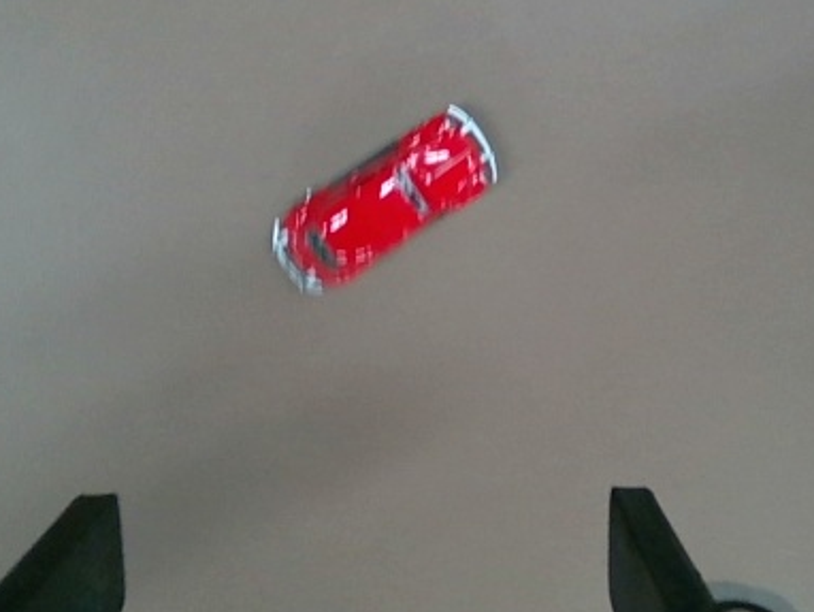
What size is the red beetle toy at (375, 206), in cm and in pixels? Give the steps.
Actual span ≈ 12.4 cm
Endpoints: (281, 268), (485, 135)
Span in pixels = √((485 - 281)² + (268 - 135)²) = 244 px
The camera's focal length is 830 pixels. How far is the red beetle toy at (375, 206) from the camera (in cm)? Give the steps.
Distance from the camera = focal length × actual span / span in pixels = 830 × 12.4 / 244 = 42.2 cm
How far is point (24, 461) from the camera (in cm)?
44.5
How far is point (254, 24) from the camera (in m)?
0.409
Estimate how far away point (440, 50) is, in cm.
41.5
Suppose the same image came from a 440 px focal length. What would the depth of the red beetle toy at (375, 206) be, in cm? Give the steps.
Distance from the camera = focal length × actual span / span in pixels = 440 × 12.4 / 244 = 22.4 cm
